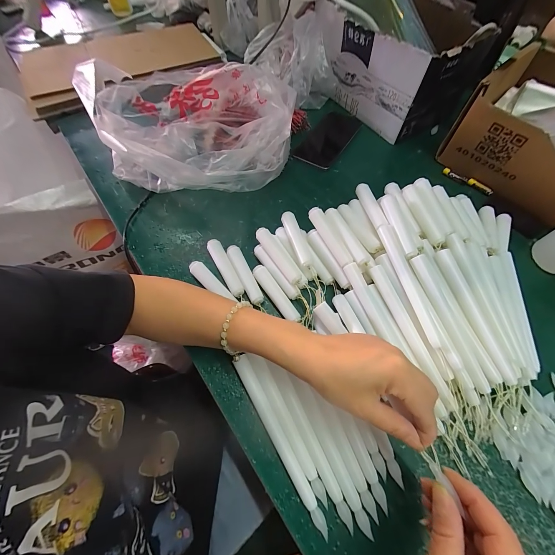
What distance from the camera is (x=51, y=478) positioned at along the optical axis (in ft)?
0.626

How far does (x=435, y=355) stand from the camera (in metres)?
0.268

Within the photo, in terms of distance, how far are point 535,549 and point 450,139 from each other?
50.8cm

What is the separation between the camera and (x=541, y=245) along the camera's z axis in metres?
0.362

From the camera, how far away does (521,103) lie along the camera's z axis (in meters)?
0.402

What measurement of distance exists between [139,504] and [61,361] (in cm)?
20.4

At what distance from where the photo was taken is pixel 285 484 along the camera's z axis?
24.7cm

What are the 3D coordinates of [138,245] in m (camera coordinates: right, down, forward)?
(-0.205, -0.046, 0.382)

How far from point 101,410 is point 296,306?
0.768 ft

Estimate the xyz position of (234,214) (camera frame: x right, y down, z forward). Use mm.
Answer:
(-68, -100, 411)

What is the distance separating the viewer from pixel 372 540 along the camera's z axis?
0.226 metres

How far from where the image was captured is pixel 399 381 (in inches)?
7.53

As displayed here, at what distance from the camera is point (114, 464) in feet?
0.910

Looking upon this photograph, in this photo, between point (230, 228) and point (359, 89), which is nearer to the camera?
point (230, 228)

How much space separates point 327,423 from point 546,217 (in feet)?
1.343

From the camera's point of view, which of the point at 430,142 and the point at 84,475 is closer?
the point at 84,475

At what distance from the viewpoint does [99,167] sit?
45.7 cm

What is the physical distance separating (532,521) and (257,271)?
362mm

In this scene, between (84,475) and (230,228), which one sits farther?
(230,228)

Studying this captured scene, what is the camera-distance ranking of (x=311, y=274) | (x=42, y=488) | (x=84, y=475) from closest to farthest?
(x=42, y=488)
(x=84, y=475)
(x=311, y=274)

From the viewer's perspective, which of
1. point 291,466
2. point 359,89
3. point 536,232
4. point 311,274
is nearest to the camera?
point 291,466

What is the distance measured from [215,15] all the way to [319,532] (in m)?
1.081

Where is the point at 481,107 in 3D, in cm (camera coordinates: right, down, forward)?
(28.7, -23.9, 36.4)
